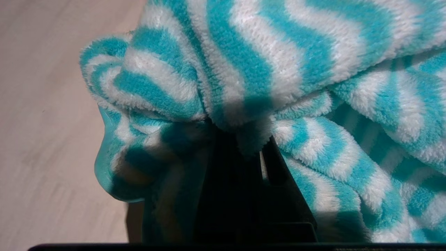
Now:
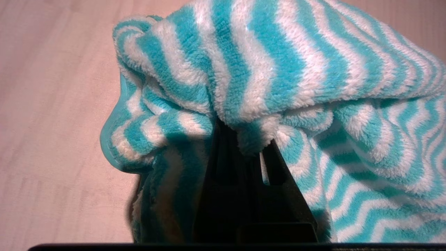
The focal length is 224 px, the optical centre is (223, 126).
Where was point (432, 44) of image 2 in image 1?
out of view
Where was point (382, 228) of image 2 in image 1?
out of view
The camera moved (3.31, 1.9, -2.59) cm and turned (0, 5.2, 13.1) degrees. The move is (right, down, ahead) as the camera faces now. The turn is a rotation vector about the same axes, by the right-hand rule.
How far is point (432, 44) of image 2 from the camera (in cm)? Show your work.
In image 1: out of view, so can't triangulate
Estimated depth ≈ 22.5 cm
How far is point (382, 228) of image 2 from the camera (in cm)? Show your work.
In image 1: out of view, so can't triangulate
Estimated depth ≈ 12.7 cm
